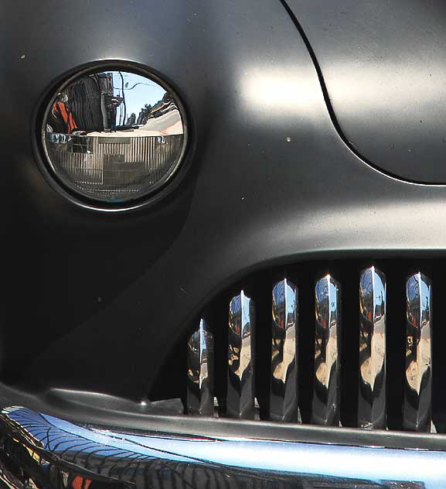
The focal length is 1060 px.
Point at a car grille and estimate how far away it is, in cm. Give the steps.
Pixel: (320, 350)
Edges: (188, 361), (431, 338)
Size in the image = √((431 - 188)² + (361 - 338)²) = 244 px
Physical size ≈ 29.9 cm
Depth = focal length × physical size / size in the image = 1060 × 29.9 / 244 = 129.9 cm
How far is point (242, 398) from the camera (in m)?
1.30
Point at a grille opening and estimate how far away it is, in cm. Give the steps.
Pixel: (307, 337)
Edges: (170, 356), (444, 328)
Size in the image = √((444 - 170)² + (356 - 328)²) = 275 px
Physical size ≈ 35.2 cm
Depth = focal length × physical size / size in the image = 1060 × 35.2 / 275 = 135.7 cm
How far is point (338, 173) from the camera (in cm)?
128.5
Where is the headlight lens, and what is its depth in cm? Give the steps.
Pixel: (114, 135)
Edges: (42, 136), (185, 135)
Size in the image = √((185 - 42)² + (136 - 135)²) = 143 px
Physical size ≈ 16.8 cm
Depth = focal length × physical size / size in the image = 1060 × 16.8 / 143 = 124.5 cm
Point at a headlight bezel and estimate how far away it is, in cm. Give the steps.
Pixel: (93, 202)
Edges: (42, 97), (178, 185)
Size in the image = √((178 - 42)² + (185 - 97)²) = 162 px
Physical size ≈ 19.4 cm
Depth = focal length × physical size / size in the image = 1060 × 19.4 / 162 = 126.9 cm
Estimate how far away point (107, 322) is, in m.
1.31
